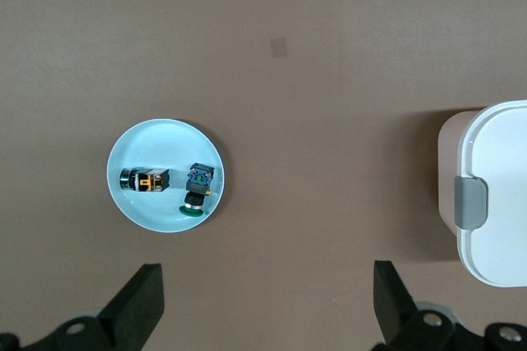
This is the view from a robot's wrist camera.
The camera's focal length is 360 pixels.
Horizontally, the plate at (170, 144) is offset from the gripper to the left.
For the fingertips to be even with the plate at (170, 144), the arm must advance 40.7 cm.
